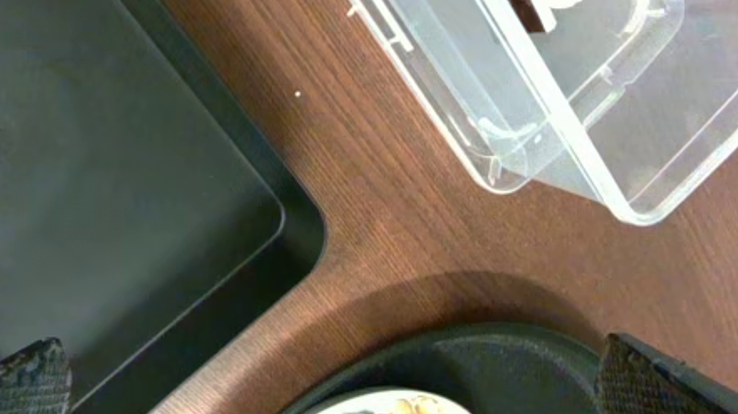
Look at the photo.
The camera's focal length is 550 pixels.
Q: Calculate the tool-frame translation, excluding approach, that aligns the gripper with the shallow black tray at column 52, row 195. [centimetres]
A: left: 13.1 / down: 4.6
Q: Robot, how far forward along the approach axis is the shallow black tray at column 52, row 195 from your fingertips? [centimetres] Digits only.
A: 14.8
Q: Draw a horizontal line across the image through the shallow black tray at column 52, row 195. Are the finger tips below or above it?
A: below
